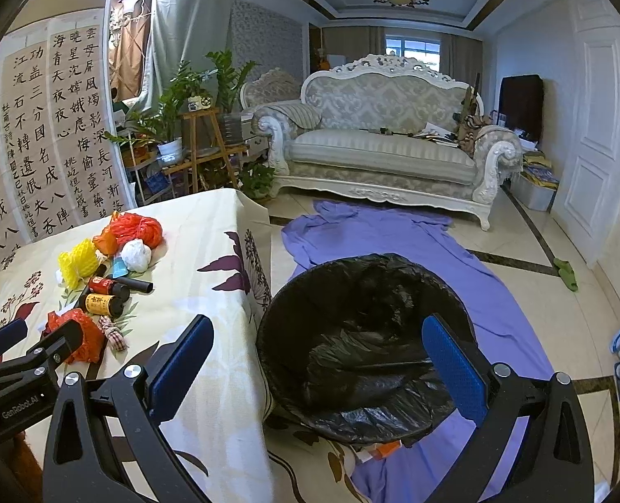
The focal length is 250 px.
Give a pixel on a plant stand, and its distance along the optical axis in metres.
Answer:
(203, 145), 1.335 metres

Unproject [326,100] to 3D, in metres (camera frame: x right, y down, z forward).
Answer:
(0.140, -1.329, 1.958)

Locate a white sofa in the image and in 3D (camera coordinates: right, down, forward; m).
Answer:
(383, 154), at (0.451, -0.602, 1.447)

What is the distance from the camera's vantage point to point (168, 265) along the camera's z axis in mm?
284

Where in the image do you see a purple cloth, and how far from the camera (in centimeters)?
[400,244], 134.2 centimeters

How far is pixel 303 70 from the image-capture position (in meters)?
3.915

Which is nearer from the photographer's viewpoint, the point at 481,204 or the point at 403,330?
the point at 403,330

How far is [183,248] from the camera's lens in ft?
1.030

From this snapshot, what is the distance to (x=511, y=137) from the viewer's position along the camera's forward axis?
110.9 centimetres

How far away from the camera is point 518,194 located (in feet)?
6.140

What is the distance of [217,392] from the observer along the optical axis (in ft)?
0.522

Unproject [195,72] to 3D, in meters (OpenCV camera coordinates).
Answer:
(-0.656, -0.999, 1.061)

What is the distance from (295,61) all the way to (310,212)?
3701 millimetres

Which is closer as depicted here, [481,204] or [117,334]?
[117,334]

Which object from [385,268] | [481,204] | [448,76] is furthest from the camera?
[448,76]

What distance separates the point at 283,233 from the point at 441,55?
540.6 cm

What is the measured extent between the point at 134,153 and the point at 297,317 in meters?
1.565

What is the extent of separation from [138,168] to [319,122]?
1.496m

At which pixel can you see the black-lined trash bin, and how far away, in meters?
(367, 343), 0.421 meters

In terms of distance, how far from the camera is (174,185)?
5.181 feet

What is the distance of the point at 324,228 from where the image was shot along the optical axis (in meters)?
1.504
